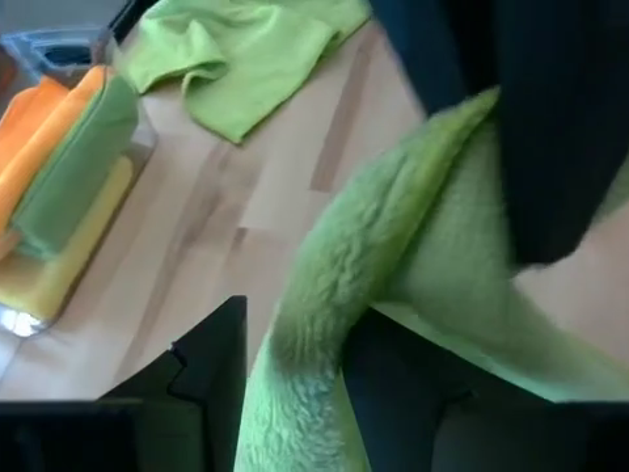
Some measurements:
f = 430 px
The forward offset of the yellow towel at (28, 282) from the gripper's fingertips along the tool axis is 20.2 centimeters.
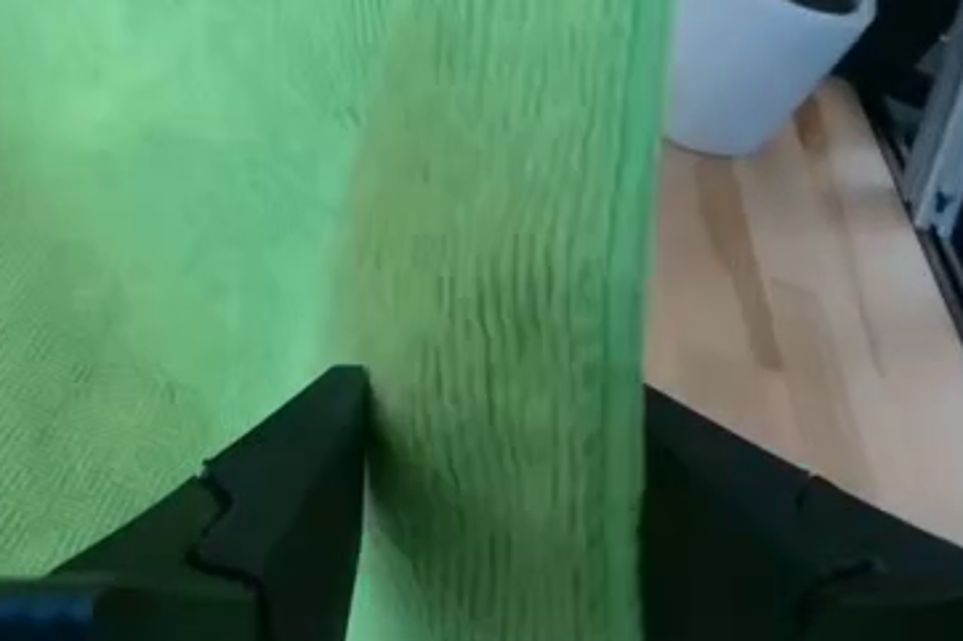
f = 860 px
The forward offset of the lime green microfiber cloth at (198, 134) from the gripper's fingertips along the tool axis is 12.6 centimeters.
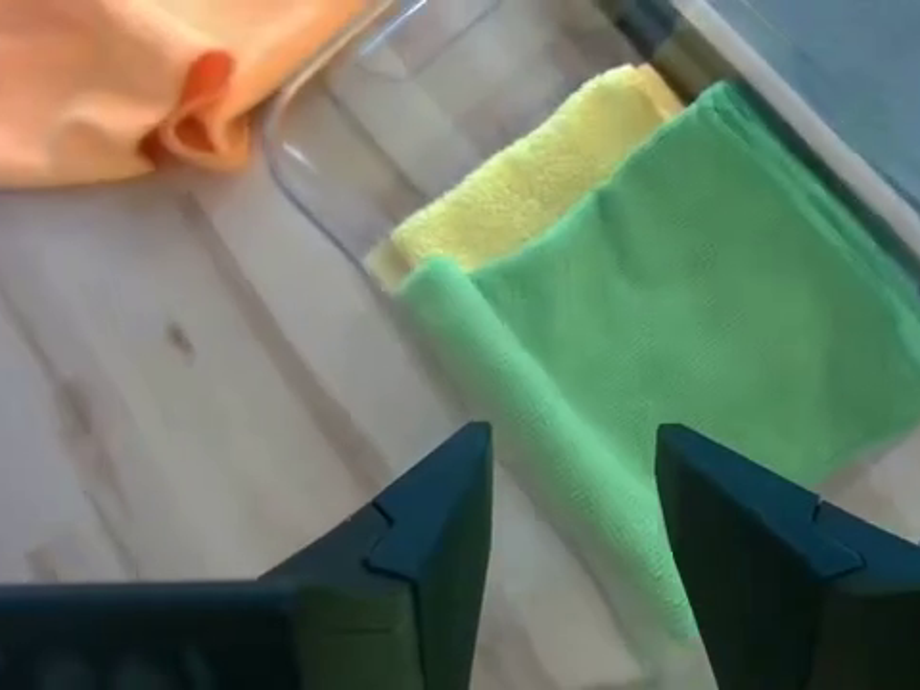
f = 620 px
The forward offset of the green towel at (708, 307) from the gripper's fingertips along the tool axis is 14.6 centimeters.
